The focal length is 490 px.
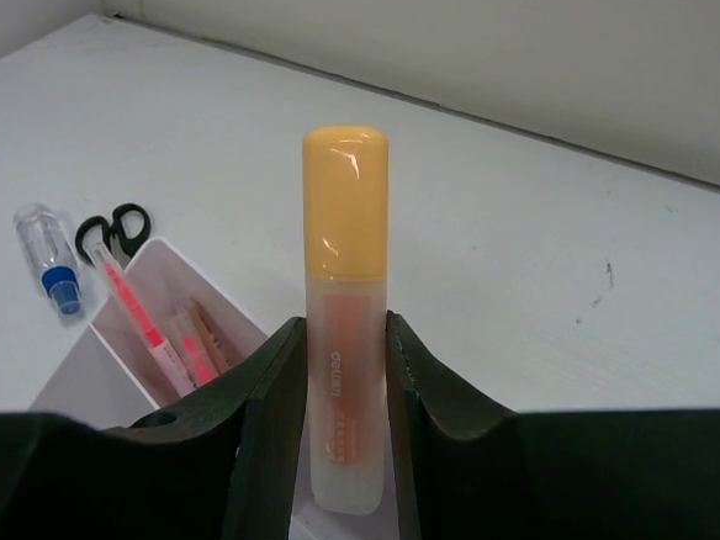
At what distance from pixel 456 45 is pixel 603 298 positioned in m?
0.275

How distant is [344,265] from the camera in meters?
0.132

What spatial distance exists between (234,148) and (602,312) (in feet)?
1.200

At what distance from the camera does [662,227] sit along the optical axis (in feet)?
1.201

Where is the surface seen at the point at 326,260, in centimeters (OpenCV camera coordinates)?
(-0.9, -0.3, 13.2)

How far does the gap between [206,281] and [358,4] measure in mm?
403

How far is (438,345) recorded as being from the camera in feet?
1.065

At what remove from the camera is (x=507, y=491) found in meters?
0.035

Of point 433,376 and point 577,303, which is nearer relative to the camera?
point 433,376

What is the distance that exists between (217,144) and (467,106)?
10.25 inches

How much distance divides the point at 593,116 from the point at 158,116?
0.452 meters

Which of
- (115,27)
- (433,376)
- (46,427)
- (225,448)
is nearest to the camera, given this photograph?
(46,427)

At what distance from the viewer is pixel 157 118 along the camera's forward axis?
0.542 meters

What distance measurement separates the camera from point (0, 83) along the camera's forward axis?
2.103 ft

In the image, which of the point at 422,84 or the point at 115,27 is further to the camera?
the point at 115,27

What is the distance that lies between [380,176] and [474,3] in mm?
368

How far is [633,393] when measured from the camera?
0.949 feet

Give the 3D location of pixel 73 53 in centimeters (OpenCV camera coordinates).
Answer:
(-40.2, -30.4, 67.6)

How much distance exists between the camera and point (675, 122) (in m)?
0.386

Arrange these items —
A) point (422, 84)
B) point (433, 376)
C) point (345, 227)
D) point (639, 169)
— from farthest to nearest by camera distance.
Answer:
point (422, 84), point (639, 169), point (345, 227), point (433, 376)

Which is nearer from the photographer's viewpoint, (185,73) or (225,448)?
(225,448)

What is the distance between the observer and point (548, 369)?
305 millimetres

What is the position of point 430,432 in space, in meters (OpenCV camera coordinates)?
(0.009, 0.021, 0.064)
